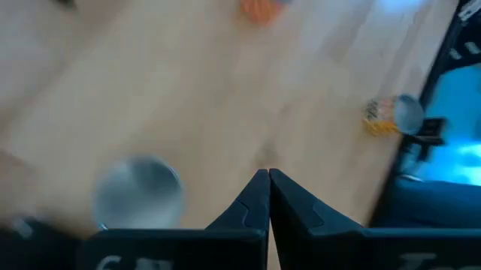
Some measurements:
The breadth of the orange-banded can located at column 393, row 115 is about six centimetres.
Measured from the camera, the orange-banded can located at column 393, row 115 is thirty-seven centimetres away.
